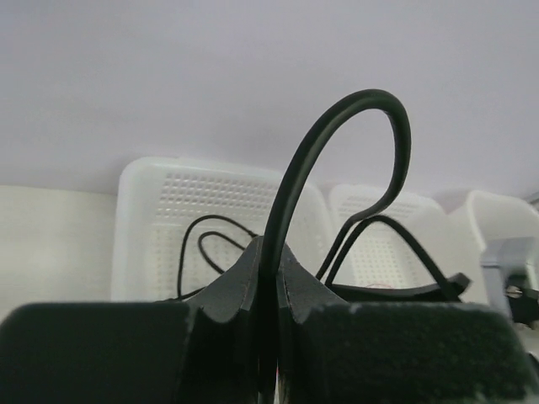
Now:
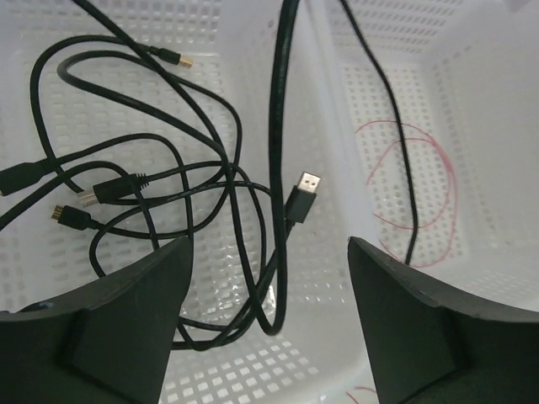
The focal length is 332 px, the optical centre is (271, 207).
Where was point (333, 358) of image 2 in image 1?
out of view
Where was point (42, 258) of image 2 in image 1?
hidden
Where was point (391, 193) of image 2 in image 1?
hidden
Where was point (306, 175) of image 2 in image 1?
hidden
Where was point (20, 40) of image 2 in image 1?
[154, 220]
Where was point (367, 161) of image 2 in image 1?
hidden
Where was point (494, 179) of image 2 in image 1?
hidden
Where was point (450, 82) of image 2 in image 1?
[413, 254]
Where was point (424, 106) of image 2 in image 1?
[396, 269]
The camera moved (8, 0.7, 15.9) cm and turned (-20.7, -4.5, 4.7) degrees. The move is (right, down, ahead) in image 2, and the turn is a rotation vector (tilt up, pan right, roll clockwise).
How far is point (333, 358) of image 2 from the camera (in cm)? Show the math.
Match in image 1: out of view, so can't triangulate
Depth ≈ 23.5 cm
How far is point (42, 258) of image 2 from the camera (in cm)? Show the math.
Match in image 1: hidden, so can't triangulate
Depth ≈ 25.3 cm
